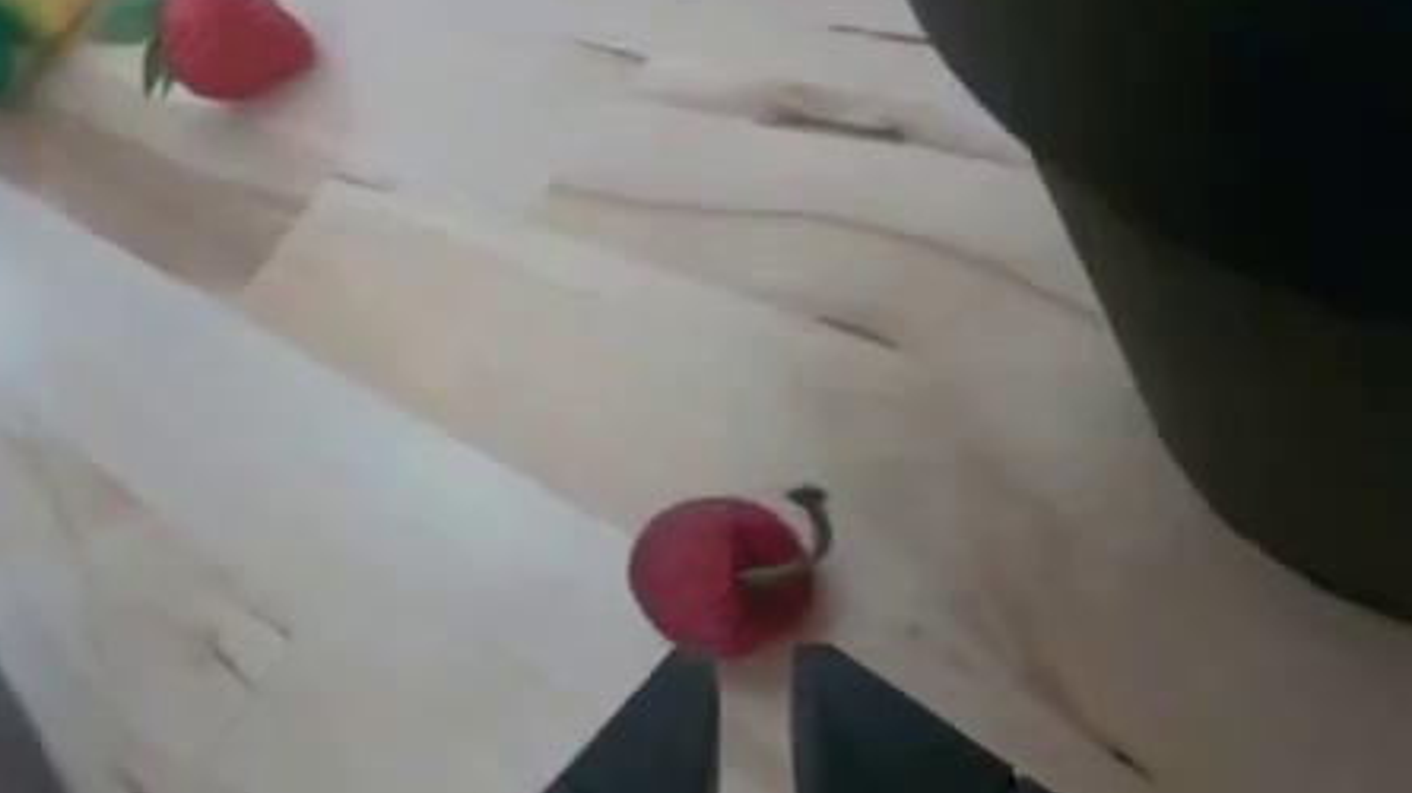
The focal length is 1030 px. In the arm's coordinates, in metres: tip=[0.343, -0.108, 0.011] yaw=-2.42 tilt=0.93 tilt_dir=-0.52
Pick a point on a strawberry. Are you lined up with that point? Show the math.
Strawberry: pixel (725, 566)
Where the gripper would land, going straight down: (820, 747)
Offset right in the picture ~ -0.008 m
Offset up in the picture ~ 0.021 m
Picture right, in the arm's axes = (cos(yaw), sin(yaw)) = (cos(-2.42), sin(-2.42)) = (-0.751, -0.661)
Picture up, in the arm's axes = (-sin(yaw), cos(yaw)) = (0.661, -0.751)
Move = offset right * picture right + offset up * picture up = -0.008 * (-0.751, -0.661) + 0.021 * (0.661, -0.751) = (0.020, -0.010) m
Target = tip + move = (0.343, -0.108) + (0.020, -0.010) = (0.363, -0.118) m
Length of the move = sqrt(0.020**2 + (-0.010)**2) = 0.022 m
Lined up (within 0.02 m)? 0.022 >= 0.02, so no
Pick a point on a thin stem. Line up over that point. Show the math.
Thin stem: pixel (810, 496)
Where the gripper would land, going straight down: (820, 747)
Offset right in the picture ~ 0.001 m
Offset up in the picture ~ 0.036 m
Picture right, in the arm's axes = (cos(yaw), sin(yaw)) = (cos(-2.42), sin(-2.42)) = (-0.751, -0.661)
Picture up, in the arm's axes = (-sin(yaw), cos(yaw)) = (0.661, -0.751)
Move = offset right * picture right + offset up * picture up = 0.001 * (-0.751, -0.661) + 0.036 * (0.661, -0.751) = (0.023, -0.028) m
Target = tip + move = (0.343, -0.108) + (0.023, -0.028) = (0.366, -0.136) m
Length of the move = sqrt(0.023**2 + (-0.028)**2) = 0.036 m
Lined up before moving (within 0.02 m)? 0.036 >= 0.02, so no
